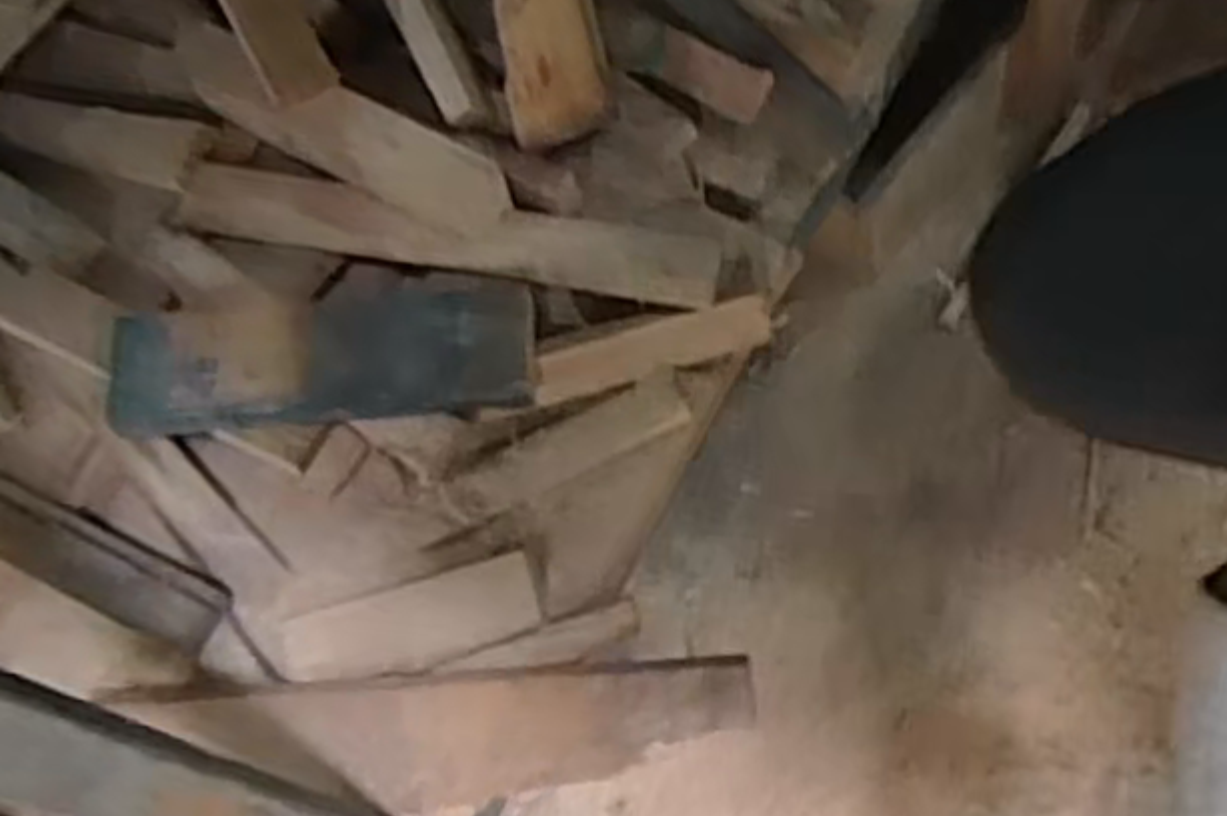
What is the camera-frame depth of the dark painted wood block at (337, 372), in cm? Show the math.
Edges: (110, 372), (534, 339)
Physical span parallel to the image plane ≈ 18.1 cm
Span in the image = √((534 - 110)² + (372 - 339)²) = 425 px
Focal length ≈ 1410 px
Distance = focal length × physical span / span in the image = 1410 × 18.1 / 425 = 60.0 cm
